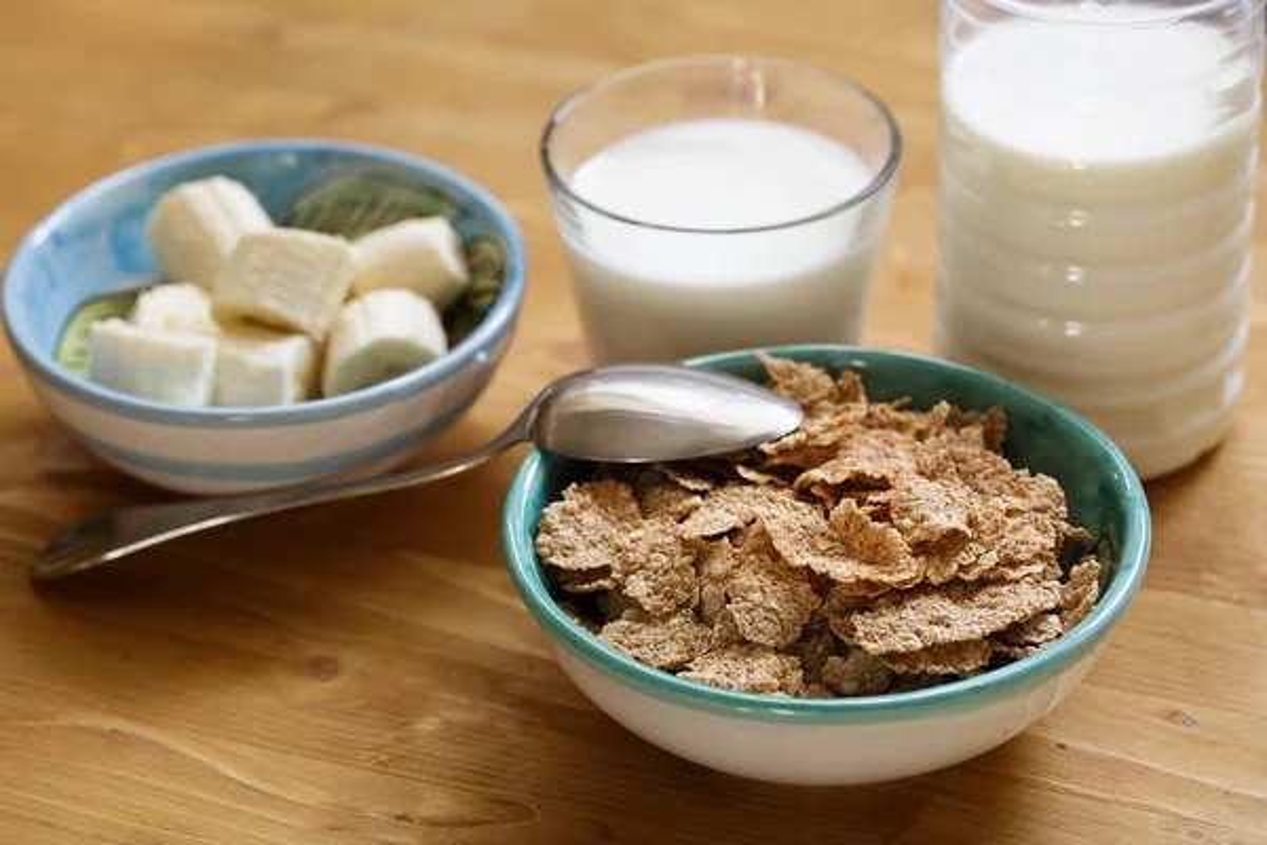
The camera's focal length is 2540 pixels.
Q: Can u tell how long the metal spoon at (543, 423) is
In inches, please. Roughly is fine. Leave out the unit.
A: 7
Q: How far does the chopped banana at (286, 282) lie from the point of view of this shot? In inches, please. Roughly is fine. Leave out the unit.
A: 25
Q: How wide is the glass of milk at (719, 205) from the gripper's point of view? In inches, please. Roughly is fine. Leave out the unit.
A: 3
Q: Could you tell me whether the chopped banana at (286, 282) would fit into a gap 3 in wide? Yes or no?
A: Yes
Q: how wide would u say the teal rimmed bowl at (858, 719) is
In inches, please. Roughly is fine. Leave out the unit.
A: 5
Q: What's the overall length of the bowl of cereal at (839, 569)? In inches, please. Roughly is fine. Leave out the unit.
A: 5
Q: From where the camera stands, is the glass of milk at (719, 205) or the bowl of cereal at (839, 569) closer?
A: bowl of cereal
